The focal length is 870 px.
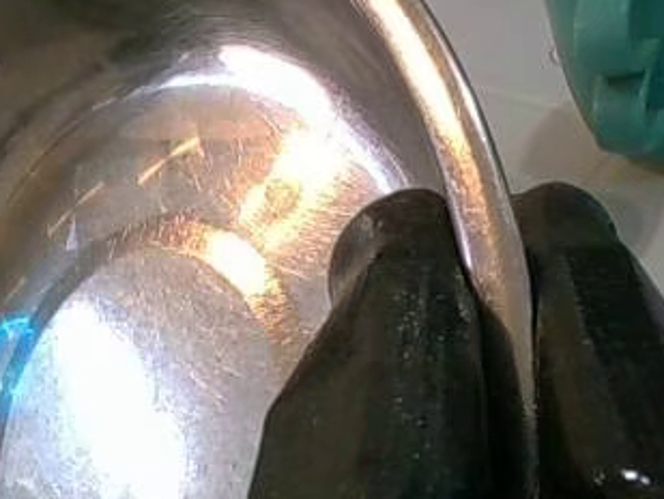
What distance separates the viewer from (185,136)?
0.154m

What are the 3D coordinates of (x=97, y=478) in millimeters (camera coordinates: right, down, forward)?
(-38, 37, 151)

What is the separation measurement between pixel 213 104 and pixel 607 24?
4.62 inches

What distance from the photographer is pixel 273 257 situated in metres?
0.135

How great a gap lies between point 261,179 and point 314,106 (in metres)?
0.016

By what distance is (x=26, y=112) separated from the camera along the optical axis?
171 millimetres

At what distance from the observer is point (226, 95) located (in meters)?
0.148

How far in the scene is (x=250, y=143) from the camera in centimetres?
14.3

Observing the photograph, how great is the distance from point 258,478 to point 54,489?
4.09 inches

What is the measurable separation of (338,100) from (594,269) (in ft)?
0.216

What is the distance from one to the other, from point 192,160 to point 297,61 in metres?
0.030

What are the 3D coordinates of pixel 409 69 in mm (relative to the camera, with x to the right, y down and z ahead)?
(8, -18, 86)

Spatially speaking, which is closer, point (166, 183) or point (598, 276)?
point (598, 276)

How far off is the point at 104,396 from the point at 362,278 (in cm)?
9.1

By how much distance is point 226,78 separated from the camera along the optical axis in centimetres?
14.7

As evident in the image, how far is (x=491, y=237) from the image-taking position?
76 mm

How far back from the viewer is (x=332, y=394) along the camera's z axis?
0.216 ft

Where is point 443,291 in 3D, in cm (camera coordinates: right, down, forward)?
(0.9, 0.3, 7.2)

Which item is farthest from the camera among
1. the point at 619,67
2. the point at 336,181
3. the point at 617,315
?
the point at 619,67

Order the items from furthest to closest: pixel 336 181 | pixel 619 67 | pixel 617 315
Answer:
pixel 619 67
pixel 336 181
pixel 617 315

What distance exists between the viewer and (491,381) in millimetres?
72

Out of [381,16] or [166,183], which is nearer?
[381,16]

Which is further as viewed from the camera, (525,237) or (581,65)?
(581,65)
